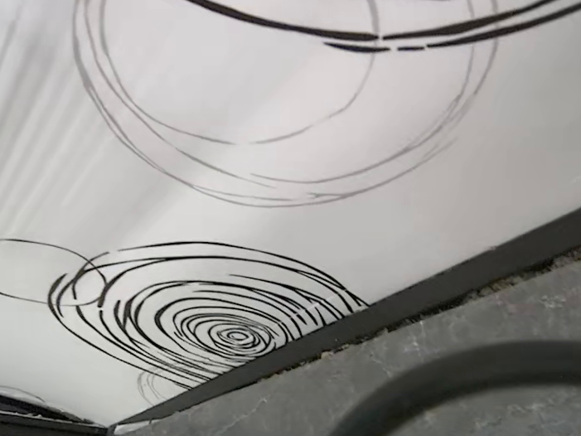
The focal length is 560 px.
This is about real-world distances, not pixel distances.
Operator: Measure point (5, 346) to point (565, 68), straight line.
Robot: About 0.600 m
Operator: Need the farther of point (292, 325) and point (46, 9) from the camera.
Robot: Point (292, 325)
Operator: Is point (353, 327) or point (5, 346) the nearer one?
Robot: Point (353, 327)
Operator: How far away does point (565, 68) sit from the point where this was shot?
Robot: About 0.260 m
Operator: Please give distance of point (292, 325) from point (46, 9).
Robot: About 0.333 m
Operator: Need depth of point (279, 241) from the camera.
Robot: About 0.400 m
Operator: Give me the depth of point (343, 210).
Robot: About 0.364 m
